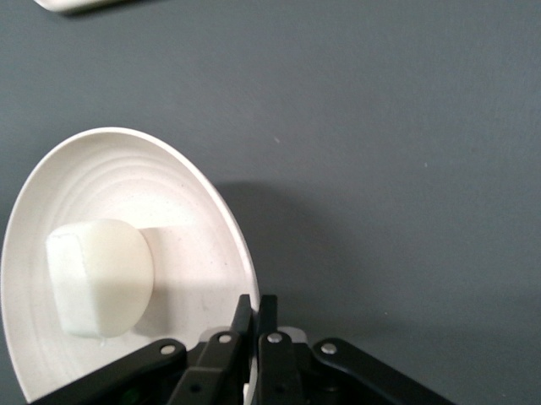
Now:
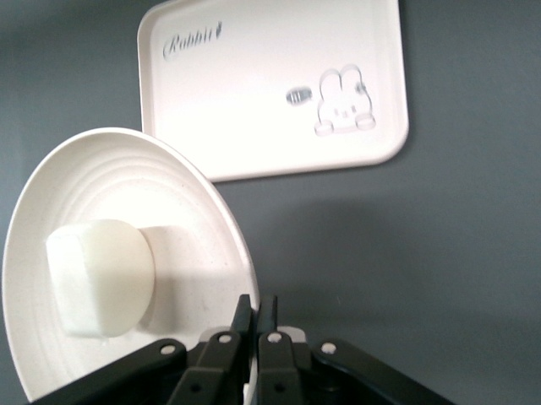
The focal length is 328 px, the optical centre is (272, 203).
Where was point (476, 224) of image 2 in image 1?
[455, 16]
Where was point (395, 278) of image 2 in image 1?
[350, 101]
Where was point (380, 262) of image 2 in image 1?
[332, 82]
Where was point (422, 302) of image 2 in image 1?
[383, 128]
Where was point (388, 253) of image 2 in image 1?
[342, 68]
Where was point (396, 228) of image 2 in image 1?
[352, 34]
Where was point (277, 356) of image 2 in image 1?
on the gripper
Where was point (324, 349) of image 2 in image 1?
on the gripper
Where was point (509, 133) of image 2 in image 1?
out of view
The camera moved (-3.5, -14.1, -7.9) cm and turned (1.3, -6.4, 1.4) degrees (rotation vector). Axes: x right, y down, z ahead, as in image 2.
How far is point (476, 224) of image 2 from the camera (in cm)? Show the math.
Same point in image 1: (455, 16)
Lens distortion: small
With the camera's turn undone = (455, 16) rotated by (-1.3, 6.4, -1.4) degrees = (499, 8)
Shift in y = 8 - 224 = -216 px
Pixels from centre = 8 - 203 = -195 px
Depth = (focal length × move down - pixels from centre × move ahead) / shift = (328 × (-14.1) - (-195) × (-7.9)) / (-216) = (-4624.8 - 1540.5) / (-216) = -6165.3 / (-216) = 28.5 cm
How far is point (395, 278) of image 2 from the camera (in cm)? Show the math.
Same point in image 1: (350, 101)
Lens distortion: small
With the camera's turn undone = (350, 101) rotated by (-1.3, 6.4, -1.4) degrees = (387, 104)
Shift in y = 104 - 278 = -174 px
Pixels from centre = 104 - 203 = -99 px
Depth = (focal length × move down - pixels from centre × move ahead) / shift = (328 × (-14.1) - (-99) × (-7.9)) / (-174) = (-4624.8 - 782.1) / (-174) = -5406.9 / (-174) = 31.1 cm
